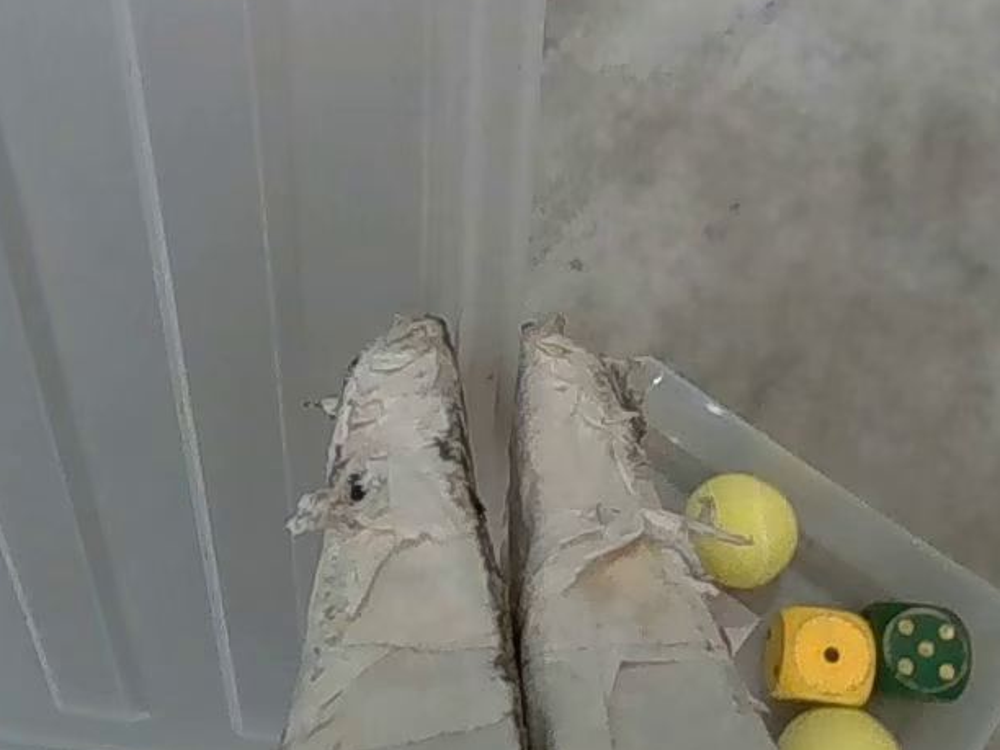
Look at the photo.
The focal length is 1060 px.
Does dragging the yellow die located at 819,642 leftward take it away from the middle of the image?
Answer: no
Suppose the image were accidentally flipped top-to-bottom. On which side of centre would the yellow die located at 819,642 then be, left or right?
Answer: right
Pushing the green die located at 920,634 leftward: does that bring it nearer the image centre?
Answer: yes
